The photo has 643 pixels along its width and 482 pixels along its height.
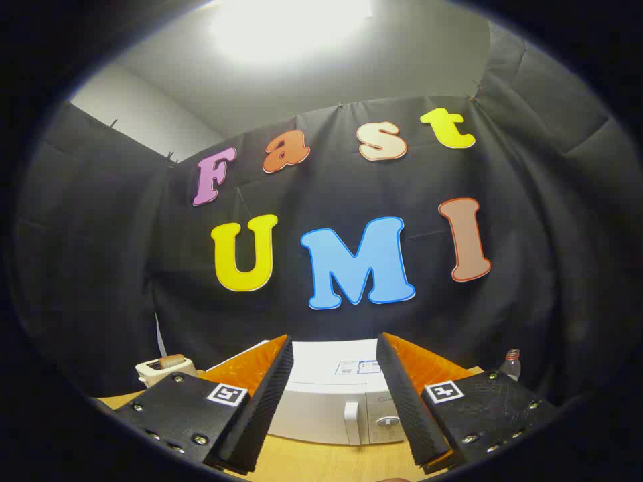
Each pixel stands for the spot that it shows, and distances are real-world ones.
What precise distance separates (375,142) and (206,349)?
3.877 feet

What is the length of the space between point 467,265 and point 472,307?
154 millimetres

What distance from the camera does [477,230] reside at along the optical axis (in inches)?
22.30

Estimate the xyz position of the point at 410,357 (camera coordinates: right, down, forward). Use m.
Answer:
(0.050, 0.076, 0.100)

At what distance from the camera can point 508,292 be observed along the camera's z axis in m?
0.493

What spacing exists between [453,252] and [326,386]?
0.541 metres

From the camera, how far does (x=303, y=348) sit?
20.07 inches

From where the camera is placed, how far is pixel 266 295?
0.709m

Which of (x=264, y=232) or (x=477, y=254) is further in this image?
(x=264, y=232)

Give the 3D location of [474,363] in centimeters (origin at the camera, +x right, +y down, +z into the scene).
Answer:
(50.6, 47.1, 48.5)

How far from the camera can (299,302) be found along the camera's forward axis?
674mm

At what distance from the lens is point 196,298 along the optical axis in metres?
0.784

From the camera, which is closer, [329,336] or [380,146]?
[329,336]

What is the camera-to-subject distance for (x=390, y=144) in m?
0.727

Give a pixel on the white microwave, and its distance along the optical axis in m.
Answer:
[330,401], 0.263 m

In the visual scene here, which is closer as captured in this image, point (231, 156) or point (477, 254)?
point (477, 254)

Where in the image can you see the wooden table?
(330, 462)

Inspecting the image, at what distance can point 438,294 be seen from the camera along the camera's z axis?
0.565 m

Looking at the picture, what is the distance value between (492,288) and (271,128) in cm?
119.1
